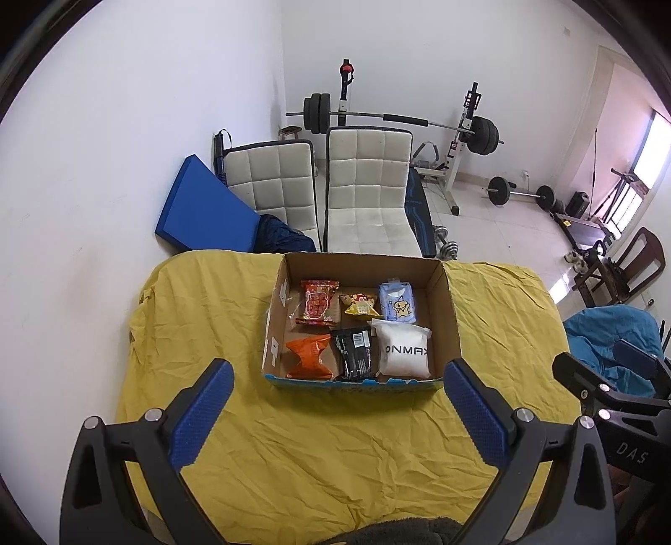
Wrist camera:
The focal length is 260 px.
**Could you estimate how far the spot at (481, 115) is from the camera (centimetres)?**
165

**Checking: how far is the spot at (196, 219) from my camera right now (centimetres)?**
70

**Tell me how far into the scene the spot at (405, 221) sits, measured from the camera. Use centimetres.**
122

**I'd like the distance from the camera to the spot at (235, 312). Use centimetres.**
55

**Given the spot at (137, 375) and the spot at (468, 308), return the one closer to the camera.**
spot at (137, 375)

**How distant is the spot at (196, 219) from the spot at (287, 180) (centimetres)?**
44

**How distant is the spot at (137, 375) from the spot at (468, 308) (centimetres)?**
81

